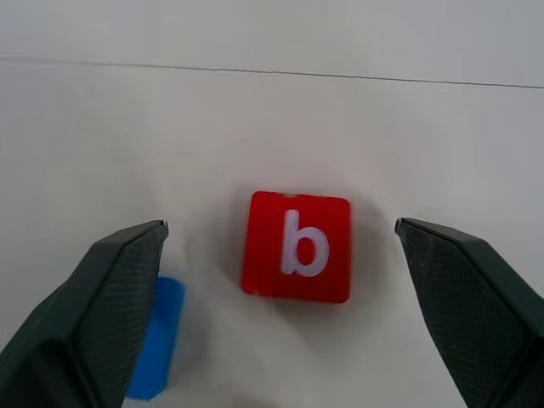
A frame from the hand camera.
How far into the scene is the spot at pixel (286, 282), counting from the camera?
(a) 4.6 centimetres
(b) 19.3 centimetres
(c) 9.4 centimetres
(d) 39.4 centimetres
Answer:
(c) 9.4 centimetres
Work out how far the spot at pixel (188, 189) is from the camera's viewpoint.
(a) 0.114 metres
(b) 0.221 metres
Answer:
(a) 0.114 metres
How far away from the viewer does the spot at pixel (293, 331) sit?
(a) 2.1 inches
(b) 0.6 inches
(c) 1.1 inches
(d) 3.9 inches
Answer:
(d) 3.9 inches
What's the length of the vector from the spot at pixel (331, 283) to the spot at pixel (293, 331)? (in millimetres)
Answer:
19 millimetres
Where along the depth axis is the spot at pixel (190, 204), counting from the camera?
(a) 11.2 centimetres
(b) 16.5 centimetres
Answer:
(a) 11.2 centimetres
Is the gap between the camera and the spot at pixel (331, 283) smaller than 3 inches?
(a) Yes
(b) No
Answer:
(b) No
